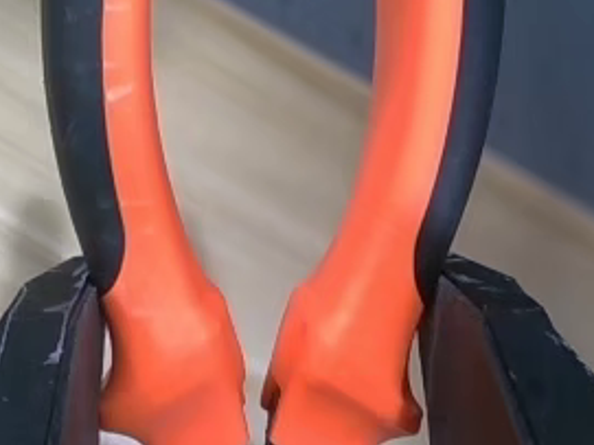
**Question:** What is the Euclidean distance between the orange-and-black pliers near (389, 191) and the surface at (246, 23)? In centimetres, please.
**Answer:** 16.0 cm

**Question:** Please determine how far apart the surface at (544, 55) and the surface at (432, 3) are. In centimetres, please.
**Answer:** 13.0 cm

**Question:** Can you tell how far the surface at (158, 268) is from the camera? In centimetres, please.
**Answer:** 10.9 cm

